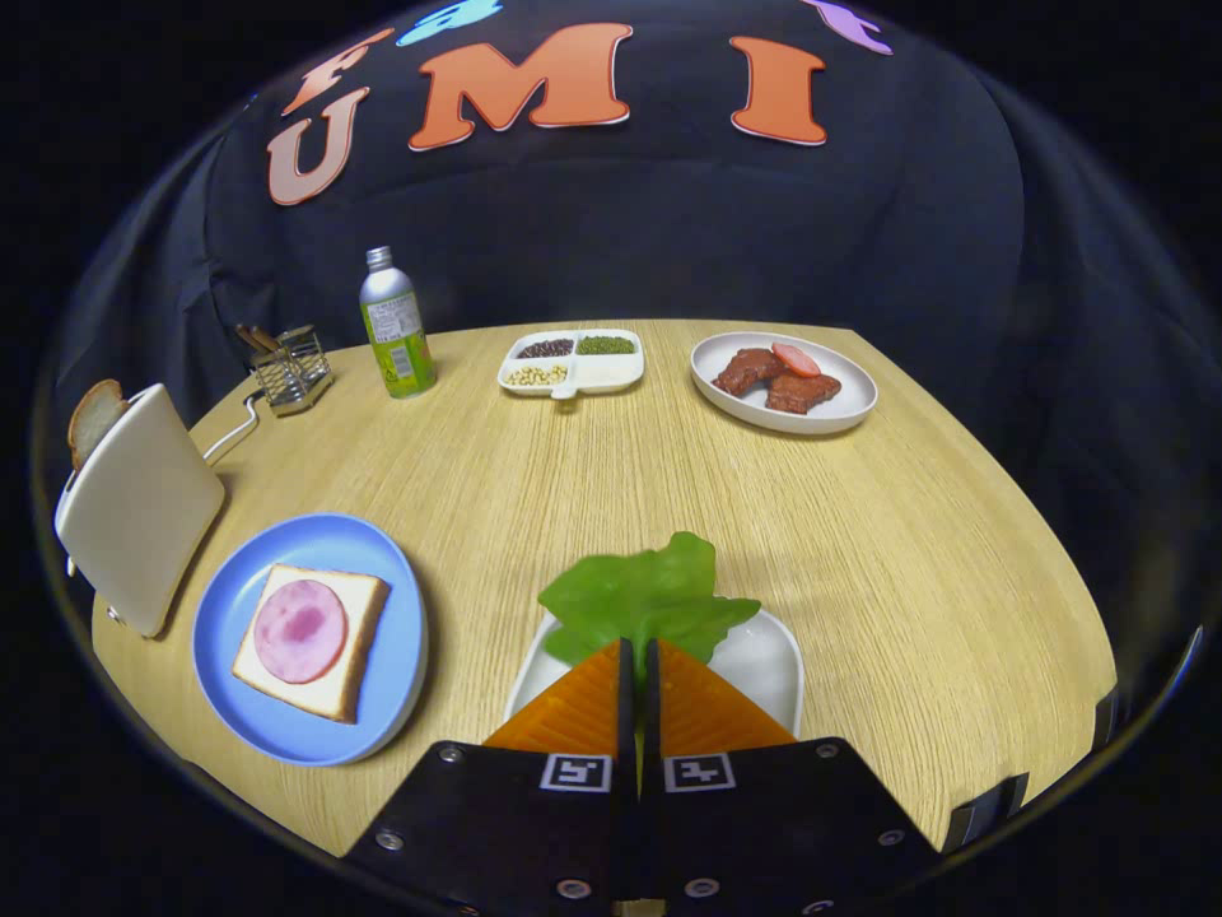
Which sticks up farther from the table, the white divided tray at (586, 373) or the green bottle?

green bottle

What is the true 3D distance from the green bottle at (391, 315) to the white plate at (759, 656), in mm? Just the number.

471

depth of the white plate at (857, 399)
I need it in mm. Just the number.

407

